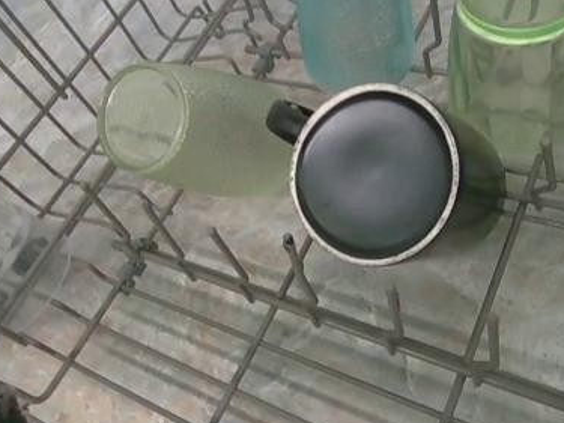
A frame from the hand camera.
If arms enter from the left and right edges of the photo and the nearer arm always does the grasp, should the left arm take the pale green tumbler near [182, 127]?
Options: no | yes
yes

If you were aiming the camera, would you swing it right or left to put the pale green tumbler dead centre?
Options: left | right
left

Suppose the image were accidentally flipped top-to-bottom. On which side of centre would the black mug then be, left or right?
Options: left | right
right

